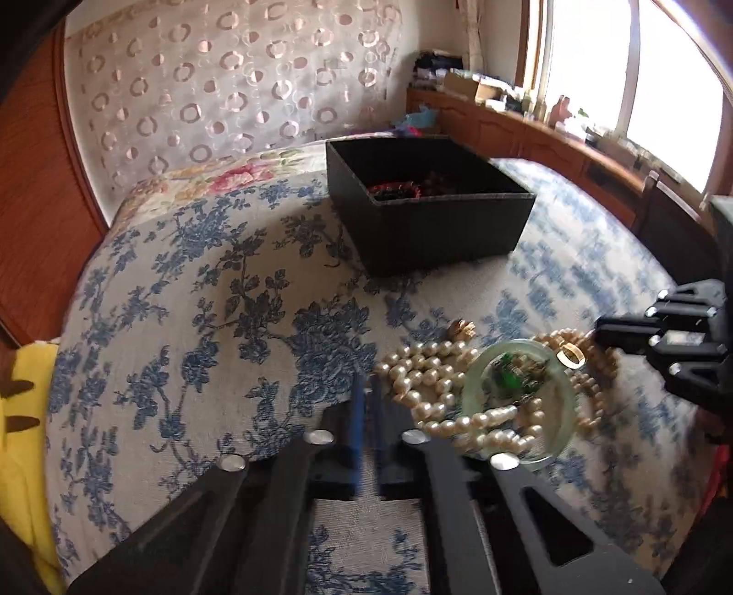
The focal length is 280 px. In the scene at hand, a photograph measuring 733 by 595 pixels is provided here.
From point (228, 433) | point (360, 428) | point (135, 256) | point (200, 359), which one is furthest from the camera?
point (135, 256)

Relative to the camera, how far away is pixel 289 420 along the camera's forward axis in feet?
0.407

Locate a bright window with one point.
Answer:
(594,67)

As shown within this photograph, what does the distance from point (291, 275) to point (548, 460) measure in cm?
19.1

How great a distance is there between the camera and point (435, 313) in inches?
6.57

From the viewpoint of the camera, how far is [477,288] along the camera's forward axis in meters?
0.181

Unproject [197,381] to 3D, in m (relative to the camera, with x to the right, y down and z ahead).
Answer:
(-0.093, 0.039, 0.133)

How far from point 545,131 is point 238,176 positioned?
1.422m

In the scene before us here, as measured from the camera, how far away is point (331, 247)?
204mm

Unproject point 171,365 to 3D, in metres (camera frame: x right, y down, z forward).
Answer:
(-0.117, 0.032, 0.138)

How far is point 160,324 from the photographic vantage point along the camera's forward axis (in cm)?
15.5

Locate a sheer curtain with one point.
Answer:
(229, 82)

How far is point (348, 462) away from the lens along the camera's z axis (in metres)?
0.072

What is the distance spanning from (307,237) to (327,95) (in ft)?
6.540

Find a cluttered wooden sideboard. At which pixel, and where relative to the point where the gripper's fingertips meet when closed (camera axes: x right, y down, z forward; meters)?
[527, 128], offset (0.819, -0.966, 0.907)

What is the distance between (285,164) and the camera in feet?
3.320

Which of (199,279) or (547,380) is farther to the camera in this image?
(199,279)

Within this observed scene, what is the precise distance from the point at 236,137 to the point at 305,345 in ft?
6.643

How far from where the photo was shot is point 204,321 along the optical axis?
159 mm

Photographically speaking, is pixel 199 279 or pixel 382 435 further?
pixel 199 279
